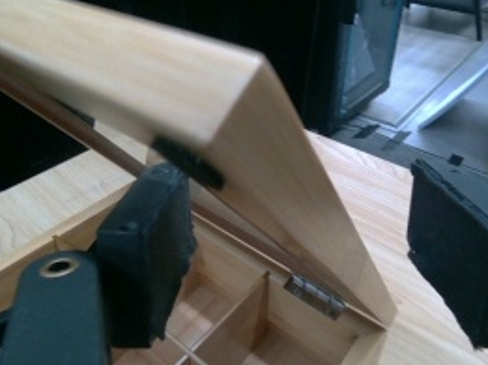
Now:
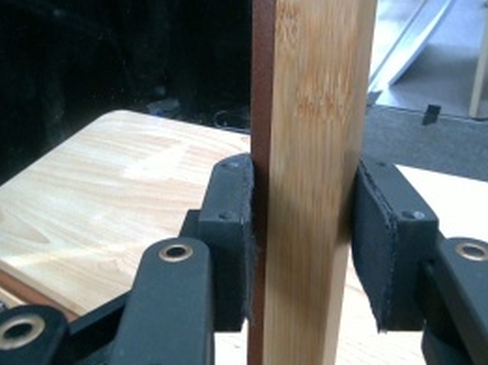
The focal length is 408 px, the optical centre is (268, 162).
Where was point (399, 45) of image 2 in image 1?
[434, 94]
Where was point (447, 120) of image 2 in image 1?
[467, 171]
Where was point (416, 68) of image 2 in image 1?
[446, 118]
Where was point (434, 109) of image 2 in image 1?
[457, 159]
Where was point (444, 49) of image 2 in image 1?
[476, 106]
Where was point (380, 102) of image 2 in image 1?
[408, 142]
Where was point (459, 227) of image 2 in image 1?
hidden
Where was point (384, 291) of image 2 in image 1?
on the gripper
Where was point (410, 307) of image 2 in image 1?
on the gripper
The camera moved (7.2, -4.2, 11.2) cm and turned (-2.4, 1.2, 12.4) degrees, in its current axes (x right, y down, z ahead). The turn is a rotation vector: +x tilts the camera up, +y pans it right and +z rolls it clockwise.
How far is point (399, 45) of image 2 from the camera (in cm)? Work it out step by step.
Same point in image 1: (434, 94)
Lens distortion: small
Without the rotation = (434, 94) rotated by (2.4, -1.2, -12.4) degrees = (405, 44)
Disparity in x = 405 - 399 = 6 px, too small to triangulate
Estimated depth ≈ 204.8 cm
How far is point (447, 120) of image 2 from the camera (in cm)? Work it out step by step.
Same point in image 1: (467, 171)
Lens distortion: small
Without the rotation = (467, 171) rotated by (2.4, -1.2, -12.4) degrees = (452, 112)
Disparity in y = 112 - 120 = -8 px, too small to triangulate
Estimated depth ≈ 150.3 cm
